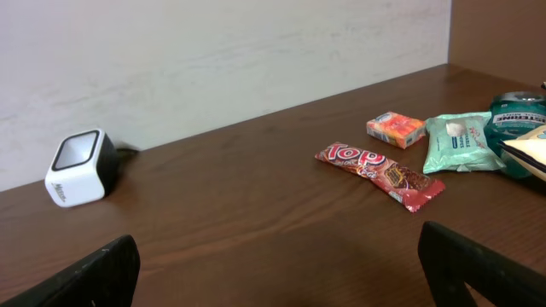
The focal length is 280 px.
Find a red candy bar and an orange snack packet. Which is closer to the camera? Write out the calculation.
Red candy bar: pixel (412, 188), depth ~ 31.3 cm
Orange snack packet: pixel (395, 128), depth ~ 41.0 cm
Compare the depths: 31.3 < 41.0
Closer to the camera: red candy bar
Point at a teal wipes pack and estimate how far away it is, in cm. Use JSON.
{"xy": [459, 152], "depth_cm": 32.5}
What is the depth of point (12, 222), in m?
0.46
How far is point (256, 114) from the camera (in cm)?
60.0
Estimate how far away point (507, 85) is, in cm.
50.0
